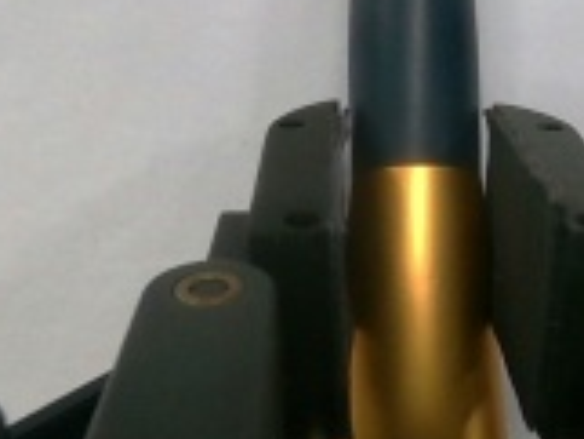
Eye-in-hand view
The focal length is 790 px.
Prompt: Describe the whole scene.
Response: A smooth cylindrical object with a dark blue upper part and a shiny gold lower part sits between two dark gripper jaws. A dark rounded gripper part with a brass-coloured ring is at the lower left. The background is plain and pale.

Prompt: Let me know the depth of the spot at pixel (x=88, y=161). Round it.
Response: 12 cm

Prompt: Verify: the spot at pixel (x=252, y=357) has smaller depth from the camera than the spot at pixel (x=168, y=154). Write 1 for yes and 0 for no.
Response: 1

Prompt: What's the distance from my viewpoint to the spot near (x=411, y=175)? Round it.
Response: 9 cm

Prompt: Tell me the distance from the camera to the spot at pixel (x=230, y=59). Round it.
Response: 12 cm

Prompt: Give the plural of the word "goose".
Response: Geese

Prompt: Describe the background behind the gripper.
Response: The background is a plain, pale greyish-white surface.

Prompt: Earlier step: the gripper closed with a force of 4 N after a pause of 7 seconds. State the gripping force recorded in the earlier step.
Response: The gripping force was 4 N.

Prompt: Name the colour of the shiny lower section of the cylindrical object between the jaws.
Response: The shiny lower section is gold.

